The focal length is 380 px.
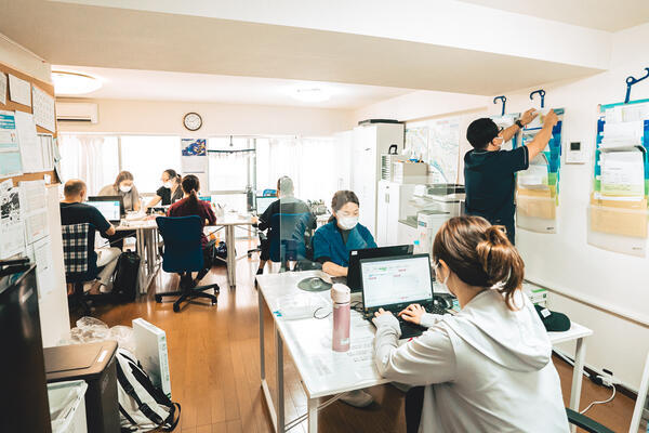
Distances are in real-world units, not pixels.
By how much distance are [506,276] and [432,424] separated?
1.80ft

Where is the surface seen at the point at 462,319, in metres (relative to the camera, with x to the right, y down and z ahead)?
(0.42, 0.31, 1.16)

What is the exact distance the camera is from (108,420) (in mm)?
1690

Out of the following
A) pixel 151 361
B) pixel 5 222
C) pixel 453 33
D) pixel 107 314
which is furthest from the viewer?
pixel 107 314

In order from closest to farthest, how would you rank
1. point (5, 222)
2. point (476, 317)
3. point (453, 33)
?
1. point (476, 317)
2. point (5, 222)
3. point (453, 33)

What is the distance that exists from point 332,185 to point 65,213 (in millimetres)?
4167

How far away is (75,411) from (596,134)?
323cm

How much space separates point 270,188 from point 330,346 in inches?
147

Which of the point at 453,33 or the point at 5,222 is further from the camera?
the point at 453,33

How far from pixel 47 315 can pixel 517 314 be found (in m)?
2.30

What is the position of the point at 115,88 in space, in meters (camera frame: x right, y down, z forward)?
(-2.79, -1.71, 5.05)

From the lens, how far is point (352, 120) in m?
7.11

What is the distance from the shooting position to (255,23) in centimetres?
170

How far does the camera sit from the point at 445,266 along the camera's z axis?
1279mm

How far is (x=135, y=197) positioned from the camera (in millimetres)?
5234

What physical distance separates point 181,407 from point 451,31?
8.83ft

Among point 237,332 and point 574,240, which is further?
point 237,332

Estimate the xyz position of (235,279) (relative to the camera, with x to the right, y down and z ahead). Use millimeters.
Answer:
(-1056, 749, 4492)

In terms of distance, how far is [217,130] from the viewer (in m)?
6.44

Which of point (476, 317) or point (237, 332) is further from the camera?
point (237, 332)

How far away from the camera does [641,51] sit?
2330 millimetres

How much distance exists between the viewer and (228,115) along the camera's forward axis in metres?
6.44

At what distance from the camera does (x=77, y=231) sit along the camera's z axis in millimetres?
3307
